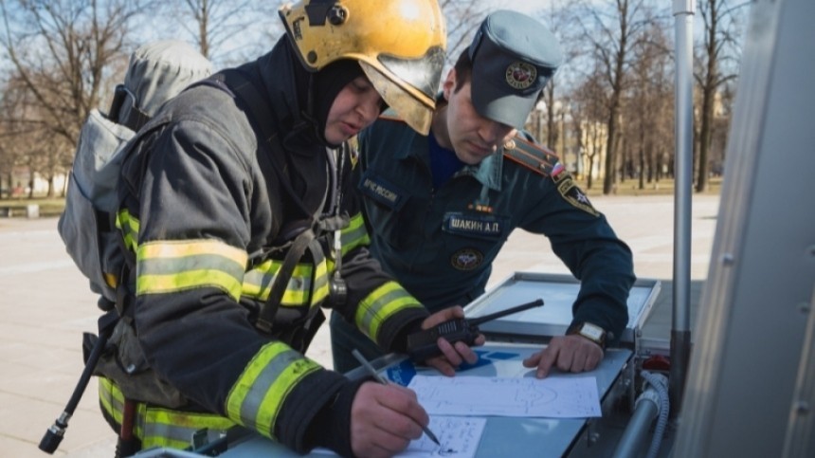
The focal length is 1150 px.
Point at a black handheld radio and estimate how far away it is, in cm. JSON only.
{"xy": [455, 332], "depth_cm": 217.9}
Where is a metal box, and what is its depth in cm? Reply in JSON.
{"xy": [552, 306], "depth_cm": 256.9}
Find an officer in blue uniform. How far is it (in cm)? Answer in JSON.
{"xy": [487, 198], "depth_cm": 265.9}
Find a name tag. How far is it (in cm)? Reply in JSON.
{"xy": [474, 225], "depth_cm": 265.9}
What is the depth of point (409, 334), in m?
2.216
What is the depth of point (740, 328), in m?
1.384
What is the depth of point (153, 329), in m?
1.802
